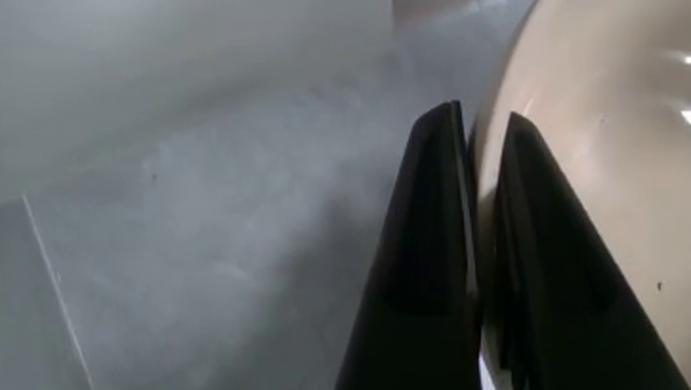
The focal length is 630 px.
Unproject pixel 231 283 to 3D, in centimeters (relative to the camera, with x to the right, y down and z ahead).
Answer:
(-12.6, 10.0, 74.2)

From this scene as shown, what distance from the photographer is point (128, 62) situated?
426 mm

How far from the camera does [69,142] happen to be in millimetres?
561

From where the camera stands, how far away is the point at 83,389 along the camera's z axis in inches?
29.06

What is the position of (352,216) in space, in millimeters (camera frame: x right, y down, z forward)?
(10, 25, 731)

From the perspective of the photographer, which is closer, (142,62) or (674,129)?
(674,129)

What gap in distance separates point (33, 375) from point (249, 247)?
24.2 cm

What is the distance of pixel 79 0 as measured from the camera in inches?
12.57

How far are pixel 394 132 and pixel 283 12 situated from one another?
12.26 inches

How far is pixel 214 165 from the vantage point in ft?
2.406

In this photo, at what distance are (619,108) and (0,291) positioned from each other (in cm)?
66.3

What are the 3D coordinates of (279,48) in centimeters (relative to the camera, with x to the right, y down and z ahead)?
(-5.3, -12.1, 52.0)

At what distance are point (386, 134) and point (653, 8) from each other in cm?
57.5

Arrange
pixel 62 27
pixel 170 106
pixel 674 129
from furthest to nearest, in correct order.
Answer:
pixel 170 106 → pixel 62 27 → pixel 674 129

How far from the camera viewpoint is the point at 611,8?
0.148 m

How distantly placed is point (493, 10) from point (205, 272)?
45.2cm

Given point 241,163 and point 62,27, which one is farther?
point 241,163

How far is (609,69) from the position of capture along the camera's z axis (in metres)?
0.164

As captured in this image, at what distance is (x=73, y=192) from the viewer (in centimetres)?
74.0

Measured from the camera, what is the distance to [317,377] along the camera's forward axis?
74.2 cm

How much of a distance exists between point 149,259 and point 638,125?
652mm

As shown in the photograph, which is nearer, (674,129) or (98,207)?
(674,129)

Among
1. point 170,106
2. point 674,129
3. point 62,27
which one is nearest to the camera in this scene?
point 674,129
